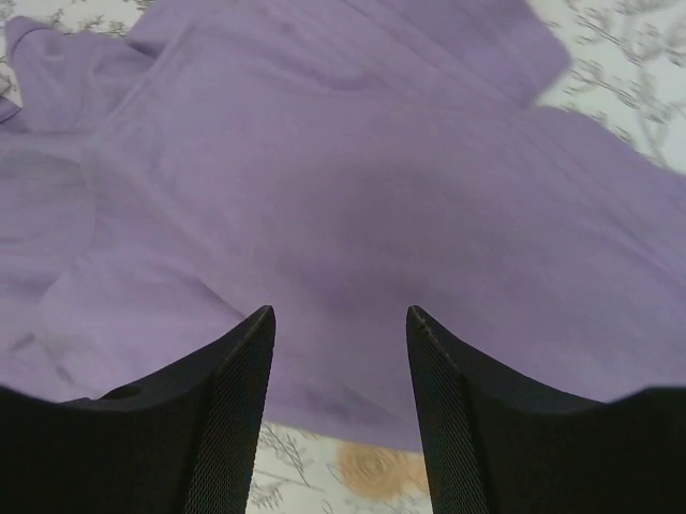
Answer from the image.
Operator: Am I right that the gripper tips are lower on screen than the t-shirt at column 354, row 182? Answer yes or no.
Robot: yes
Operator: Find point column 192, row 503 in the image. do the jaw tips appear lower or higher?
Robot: higher
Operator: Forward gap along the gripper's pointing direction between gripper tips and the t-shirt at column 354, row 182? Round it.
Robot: about 10cm
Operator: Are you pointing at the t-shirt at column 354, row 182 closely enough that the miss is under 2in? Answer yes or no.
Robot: yes
